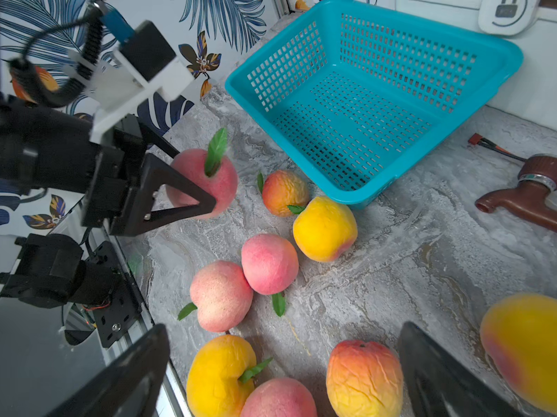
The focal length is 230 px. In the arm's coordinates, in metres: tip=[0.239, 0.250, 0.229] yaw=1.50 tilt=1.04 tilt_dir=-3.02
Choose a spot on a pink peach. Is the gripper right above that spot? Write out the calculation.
Pink peach: pixel (269, 261)
Spot straight below the gripper: (338, 348)
Offset right in the image ≈ -0.069 m
Offset up in the image ≈ 0.084 m
Image right, in the arm's axes = (cos(yaw), sin(yaw)) = (cos(1.50), sin(1.50)) = (0.071, 0.997)
Image up, in the arm's axes = (-sin(yaw), cos(yaw)) = (-0.997, 0.071)
Move = offset right · image right + offset up · image up = -0.069 · (0.071, 0.997) + 0.084 · (-0.997, 0.071) = (-0.089, -0.063) m
New position = tip + move = (0.239, 0.250) + (-0.089, -0.063) = (0.150, 0.187) m
Length of the move = √((-0.089)² + (-0.063)²) = 0.109 m
Lined up (within 0.02 m)? 0.109 ≥ 0.02, so no
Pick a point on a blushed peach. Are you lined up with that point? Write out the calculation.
Blushed peach: pixel (281, 398)
Spot straight below the gripper: (338, 348)
Offset right in the image ≈ -0.055 m
Offset up in the image ≈ -0.038 m
Image right, in the arm's axes = (cos(yaw), sin(yaw)) = (cos(1.50), sin(1.50)) = (0.071, 0.997)
Image up, in the arm's axes = (-sin(yaw), cos(yaw)) = (-0.997, 0.071)
Move = offset right · image right + offset up · image up = -0.055 · (0.071, 0.997) + (-0.038) · (-0.997, 0.071) = (0.034, -0.058) m
New position = tip + move = (0.239, 0.250) + (0.034, -0.058) = (0.273, 0.192) m
Length of the move = √(0.034² + (-0.058)²) = 0.067 m
Lined up (within 0.02 m)? 0.067 ≥ 0.02, so no
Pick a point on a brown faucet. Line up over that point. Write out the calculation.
Brown faucet: pixel (543, 174)
Spot straight below the gripper: (338, 348)
Offset right in the image ≈ 0.240 m
Offset up in the image ≈ 0.156 m
Image right, in the arm's axes = (cos(yaw), sin(yaw)) = (cos(1.50), sin(1.50)) = (0.071, 0.997)
Image up, in the arm's axes = (-sin(yaw), cos(yaw)) = (-0.997, 0.071)
Move = offset right · image right + offset up · image up = 0.240 · (0.071, 0.997) + 0.156 · (-0.997, 0.071) = (-0.138, 0.250) m
New position = tip + move = (0.239, 0.250) + (-0.138, 0.250) = (0.101, 0.500) m
Length of the move = √((-0.138)² + 0.250²) = 0.286 m
Already lined up (within 0.02 m)? 0.286 ≥ 0.02, so no
